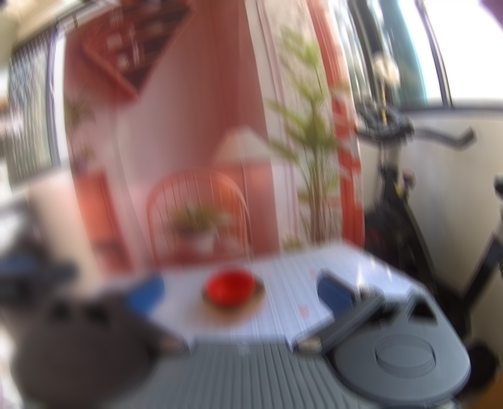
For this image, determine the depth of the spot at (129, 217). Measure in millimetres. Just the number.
933

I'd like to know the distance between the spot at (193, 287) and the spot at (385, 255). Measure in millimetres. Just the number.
842

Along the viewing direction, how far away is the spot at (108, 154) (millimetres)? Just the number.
843

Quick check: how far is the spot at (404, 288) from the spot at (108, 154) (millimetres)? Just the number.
1164

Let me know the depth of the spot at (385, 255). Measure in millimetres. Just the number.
933

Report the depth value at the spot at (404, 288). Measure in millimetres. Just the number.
522

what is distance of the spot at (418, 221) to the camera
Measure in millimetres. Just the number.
1035

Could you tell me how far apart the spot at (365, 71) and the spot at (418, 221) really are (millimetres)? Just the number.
1079

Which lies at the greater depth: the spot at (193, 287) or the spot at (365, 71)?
spot at (365, 71)

